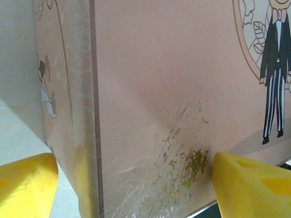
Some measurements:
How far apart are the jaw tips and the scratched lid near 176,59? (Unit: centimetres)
4.8 cm.
